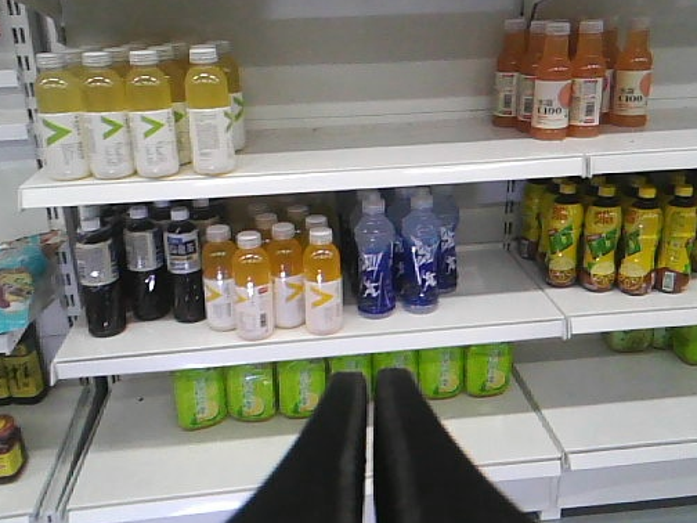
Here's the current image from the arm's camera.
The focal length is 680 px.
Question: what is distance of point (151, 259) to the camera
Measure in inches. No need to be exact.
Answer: 47 inches, roughly.

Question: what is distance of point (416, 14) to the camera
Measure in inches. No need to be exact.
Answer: 50 inches, roughly.

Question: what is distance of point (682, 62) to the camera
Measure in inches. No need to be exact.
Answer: 54 inches, roughly.

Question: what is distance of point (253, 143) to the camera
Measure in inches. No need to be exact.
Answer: 48 inches, roughly.

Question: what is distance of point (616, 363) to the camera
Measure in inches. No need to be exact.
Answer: 60 inches, roughly.

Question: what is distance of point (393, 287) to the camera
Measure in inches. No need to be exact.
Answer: 49 inches, roughly.

